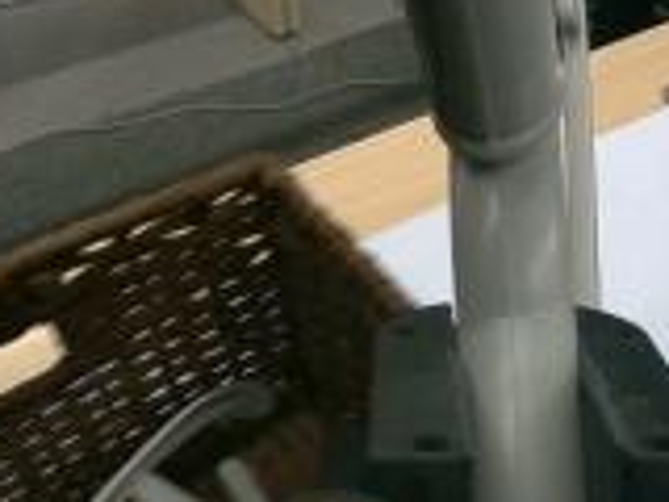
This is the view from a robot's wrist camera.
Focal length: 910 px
depth of the spot at (616, 491)
A rough figure will do.

8 cm

ok so the spot at (349, 77) and the spot at (382, 491), which one is further away from the camera in this shot

the spot at (349, 77)

What distance is there between the spot at (349, 77) and the spot at (332, 56)? A rough figure will do.

8 cm

Estimate depth: the spot at (332, 56). A rough figure will do.

176 cm

From the camera, how far is the spot at (462, 353)? A rough figure will do.

10 cm

I need the actual distance from the spot at (462, 353) to the spot at (336, 353), not the on-screen one. A rough figure will do.

23 cm

Report the depth value at the spot at (336, 353). A rough figure will do.

33 cm

camera to the spot at (177, 290) distance pls
A rough figure will do.

33 cm

